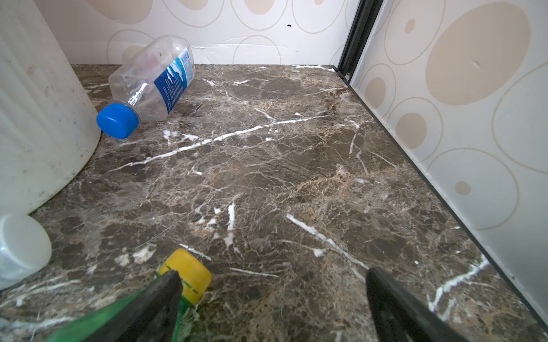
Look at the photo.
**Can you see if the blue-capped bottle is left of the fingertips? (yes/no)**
Yes

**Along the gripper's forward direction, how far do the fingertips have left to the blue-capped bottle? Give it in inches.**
6.6

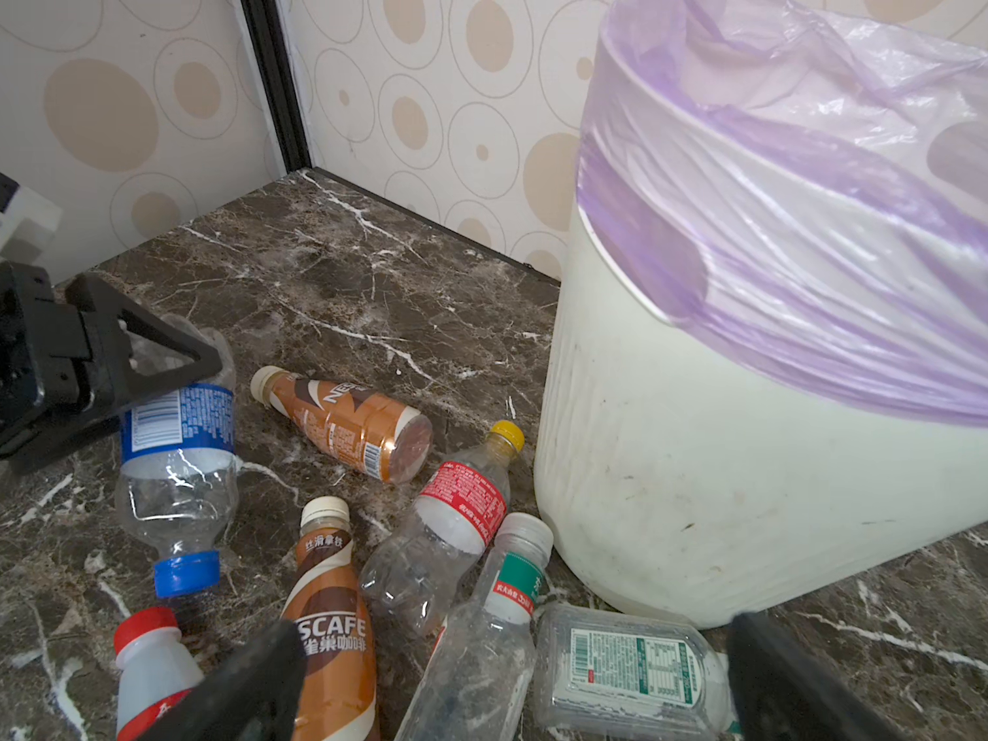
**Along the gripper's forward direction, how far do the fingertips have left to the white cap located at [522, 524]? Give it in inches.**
6.8

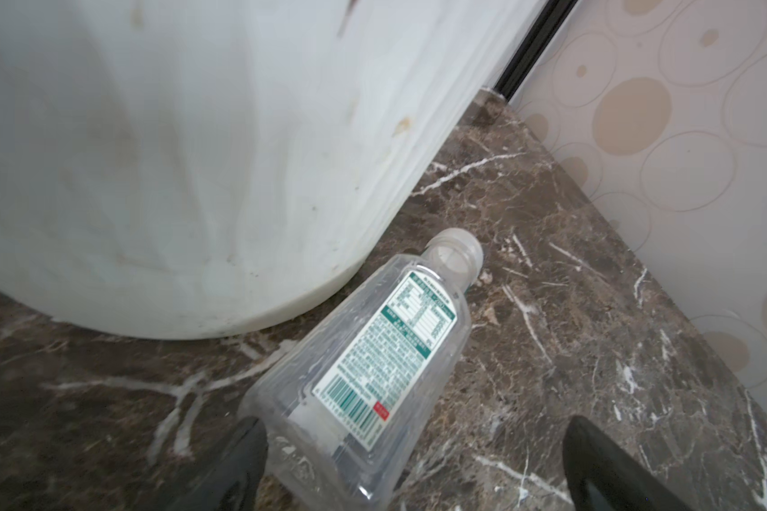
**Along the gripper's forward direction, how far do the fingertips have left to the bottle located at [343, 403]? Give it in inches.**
0.4

